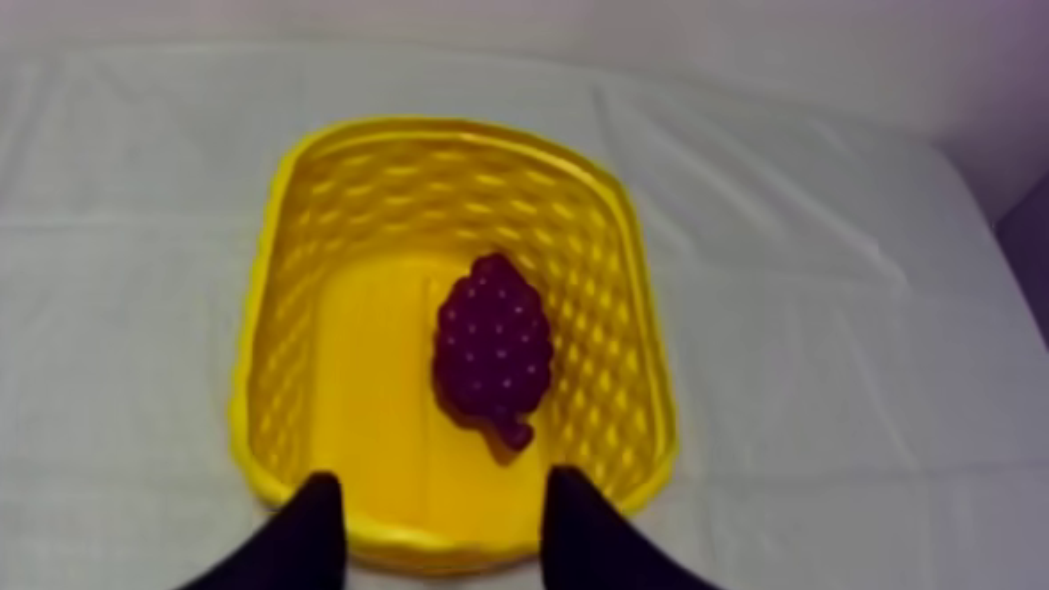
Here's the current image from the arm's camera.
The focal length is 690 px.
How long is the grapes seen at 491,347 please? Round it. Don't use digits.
Four inches.

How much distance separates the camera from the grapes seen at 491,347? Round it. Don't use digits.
Fourteen inches.

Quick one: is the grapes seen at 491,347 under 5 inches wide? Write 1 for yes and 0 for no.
1

